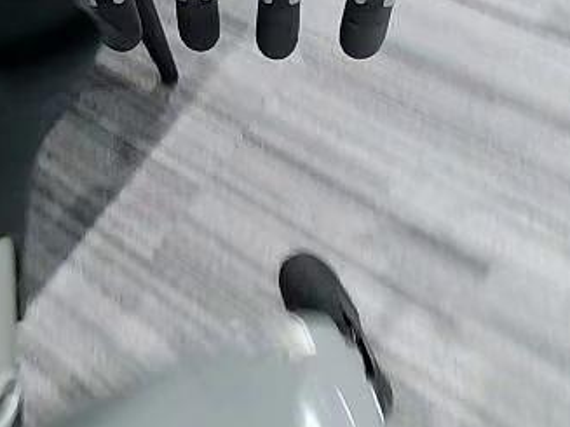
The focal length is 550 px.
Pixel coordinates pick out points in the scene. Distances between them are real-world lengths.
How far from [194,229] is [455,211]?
0.30m

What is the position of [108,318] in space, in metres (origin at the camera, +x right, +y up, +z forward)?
(-0.202, -0.119, 0.622)

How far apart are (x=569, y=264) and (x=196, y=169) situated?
0.43m

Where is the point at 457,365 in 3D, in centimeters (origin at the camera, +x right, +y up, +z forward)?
(17.4, -15.4, 59.5)

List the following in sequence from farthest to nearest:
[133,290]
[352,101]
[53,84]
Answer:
[352,101], [133,290], [53,84]

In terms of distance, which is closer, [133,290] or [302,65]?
[133,290]

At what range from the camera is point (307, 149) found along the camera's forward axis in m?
0.68

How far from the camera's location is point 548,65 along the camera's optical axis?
69.5 centimetres

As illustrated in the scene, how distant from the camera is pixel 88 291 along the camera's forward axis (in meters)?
0.63

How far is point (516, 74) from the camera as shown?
0.69 meters

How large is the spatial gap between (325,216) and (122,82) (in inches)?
12.95

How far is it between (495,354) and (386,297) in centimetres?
11.9

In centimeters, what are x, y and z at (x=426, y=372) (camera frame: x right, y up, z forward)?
(14.3, -16.1, 59.4)

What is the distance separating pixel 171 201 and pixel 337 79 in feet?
0.86

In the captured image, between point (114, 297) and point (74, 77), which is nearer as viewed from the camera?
point (74, 77)

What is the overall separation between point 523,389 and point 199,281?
350mm

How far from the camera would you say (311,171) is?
0.67 metres

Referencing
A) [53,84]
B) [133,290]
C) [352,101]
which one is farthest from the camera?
[352,101]

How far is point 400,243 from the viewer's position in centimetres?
63.5

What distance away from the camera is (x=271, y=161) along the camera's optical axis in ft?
2.20

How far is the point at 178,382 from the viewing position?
20.5cm

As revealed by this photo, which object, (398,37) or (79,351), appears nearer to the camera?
(79,351)

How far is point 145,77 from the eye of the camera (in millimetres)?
719
